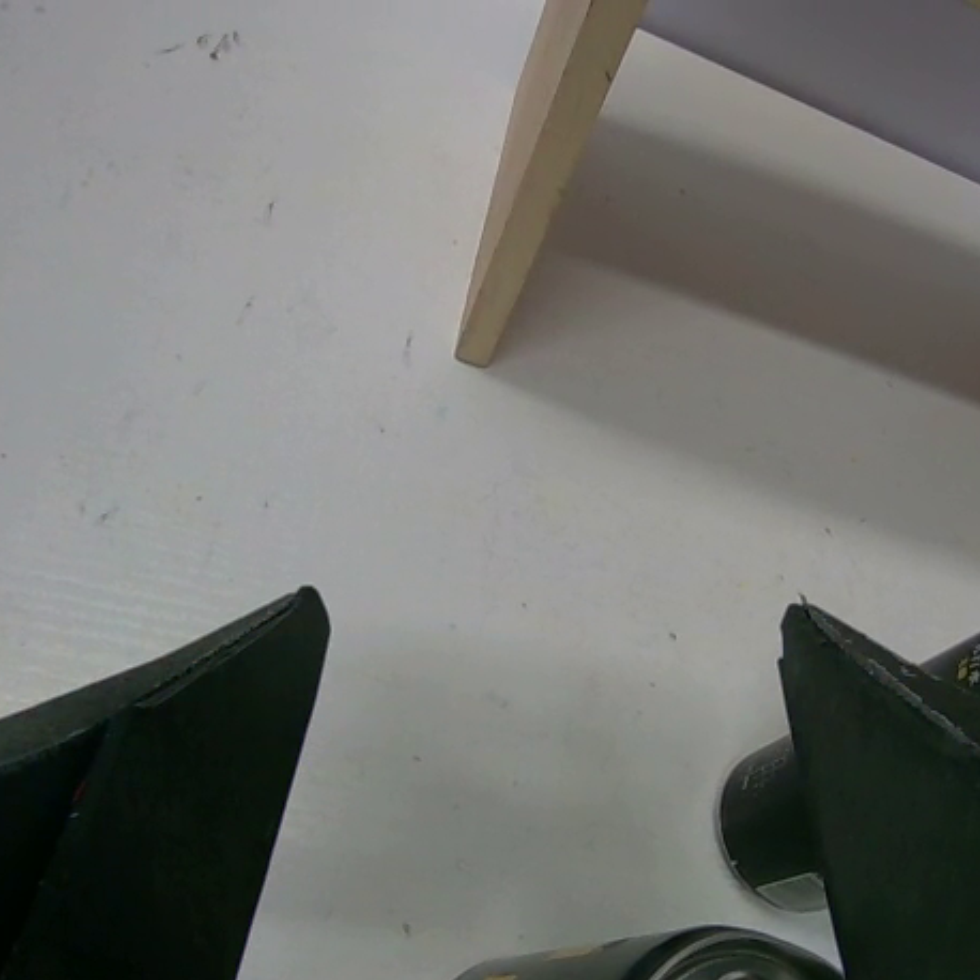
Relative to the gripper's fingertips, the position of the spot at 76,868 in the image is lower.
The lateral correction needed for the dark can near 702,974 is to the right.
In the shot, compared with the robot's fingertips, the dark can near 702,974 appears lower.
